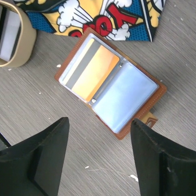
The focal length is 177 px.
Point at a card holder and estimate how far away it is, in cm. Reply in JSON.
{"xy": [110, 81], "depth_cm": 27.3}
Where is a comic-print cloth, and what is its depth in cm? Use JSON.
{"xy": [106, 16], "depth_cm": 27.1}
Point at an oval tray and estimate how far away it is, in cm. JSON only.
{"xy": [27, 40], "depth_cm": 28.6}
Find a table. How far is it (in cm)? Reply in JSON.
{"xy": [33, 106], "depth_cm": 33.0}
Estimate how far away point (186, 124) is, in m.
0.262
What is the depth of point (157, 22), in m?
0.243
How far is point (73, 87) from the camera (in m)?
0.285
